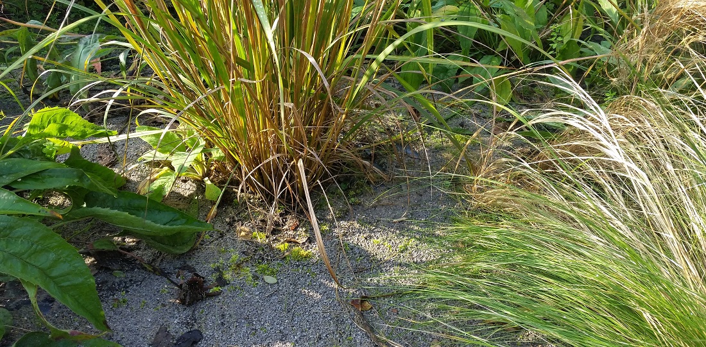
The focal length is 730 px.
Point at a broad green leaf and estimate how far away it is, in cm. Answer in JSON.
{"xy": [144, 219], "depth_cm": 93.1}
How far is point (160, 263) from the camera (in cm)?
99.7
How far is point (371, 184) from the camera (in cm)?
114.4
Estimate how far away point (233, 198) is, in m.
1.101
